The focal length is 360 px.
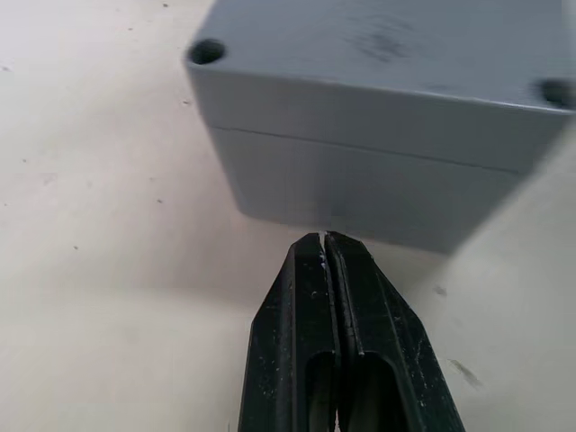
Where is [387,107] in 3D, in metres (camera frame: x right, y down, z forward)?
(0.018, -0.019, 0.064)

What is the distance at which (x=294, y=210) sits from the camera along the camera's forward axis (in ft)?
0.334

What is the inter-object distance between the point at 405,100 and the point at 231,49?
0.112 feet

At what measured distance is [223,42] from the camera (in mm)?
69

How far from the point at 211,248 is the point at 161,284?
0.018m

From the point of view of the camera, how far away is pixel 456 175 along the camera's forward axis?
0.073 meters

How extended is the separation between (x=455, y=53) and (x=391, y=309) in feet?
0.159

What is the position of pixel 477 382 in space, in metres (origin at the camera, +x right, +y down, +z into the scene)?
(0.048, 0.042, 0.088)

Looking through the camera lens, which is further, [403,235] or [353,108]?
[403,235]

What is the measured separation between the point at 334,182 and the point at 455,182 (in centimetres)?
2.6

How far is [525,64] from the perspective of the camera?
62mm

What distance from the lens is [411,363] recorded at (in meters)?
0.056

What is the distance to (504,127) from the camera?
0.203 ft

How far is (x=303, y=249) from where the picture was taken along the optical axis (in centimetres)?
8.3

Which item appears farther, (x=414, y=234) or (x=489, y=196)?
(x=414, y=234)

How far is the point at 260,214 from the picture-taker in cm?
10.9

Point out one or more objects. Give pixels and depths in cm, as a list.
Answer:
- lid [377, 44]: 6.7 cm
